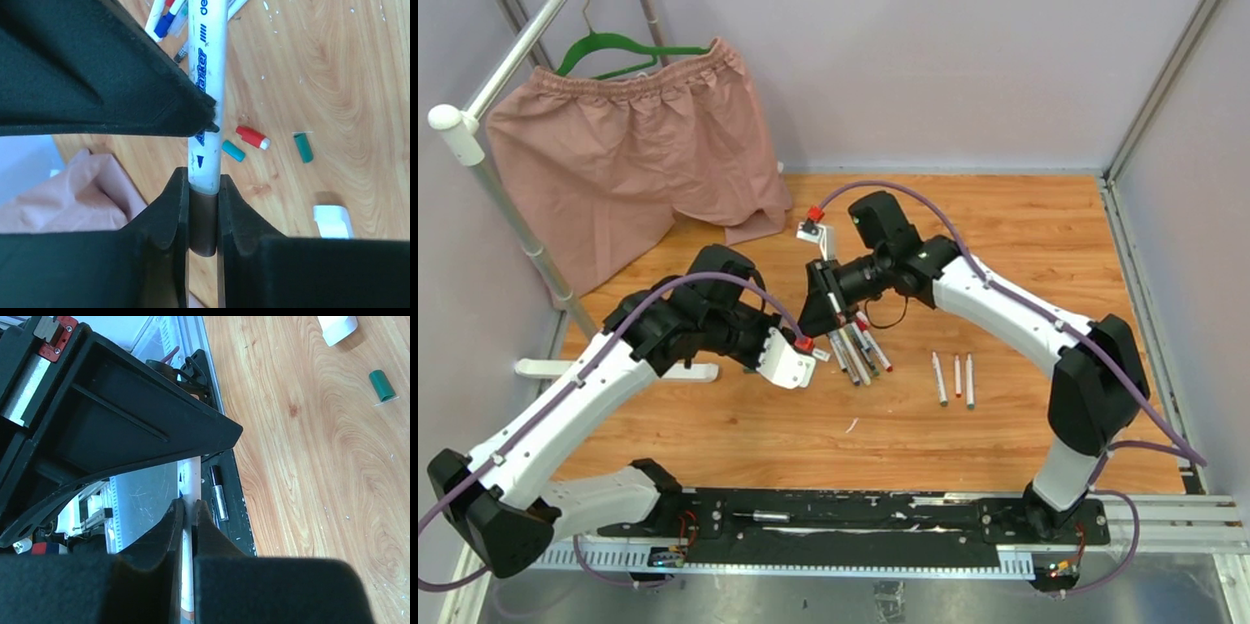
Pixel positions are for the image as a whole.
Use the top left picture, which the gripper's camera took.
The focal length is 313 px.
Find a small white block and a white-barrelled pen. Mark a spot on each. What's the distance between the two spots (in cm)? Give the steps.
Small white block: at (332, 220), depth: about 31.9 cm
White-barrelled pen: at (210, 56), depth: about 9.8 cm
Difference in the image plane: about 17.0 cm
Depth difference = 31.9 - 9.8 = 22.1 cm
Total distance = sqrt(difference in the image plane^2 + depth difference^2) = sqrt(17.0^2 + 22.1^2) = 27.9 cm
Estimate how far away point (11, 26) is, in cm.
8.1
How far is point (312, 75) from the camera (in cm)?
30.1
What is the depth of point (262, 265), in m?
0.033
